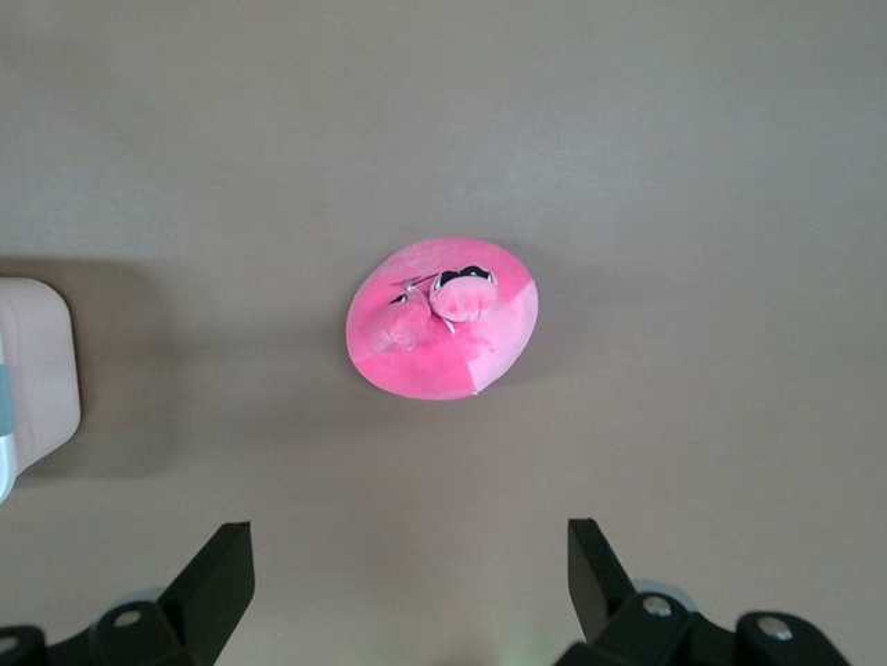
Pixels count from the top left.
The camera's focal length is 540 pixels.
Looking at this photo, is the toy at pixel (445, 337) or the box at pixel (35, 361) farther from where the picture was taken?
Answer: box
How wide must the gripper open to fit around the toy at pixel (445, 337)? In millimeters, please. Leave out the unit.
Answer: 179
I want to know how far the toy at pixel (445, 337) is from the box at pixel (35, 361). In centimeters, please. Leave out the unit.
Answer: 40.8
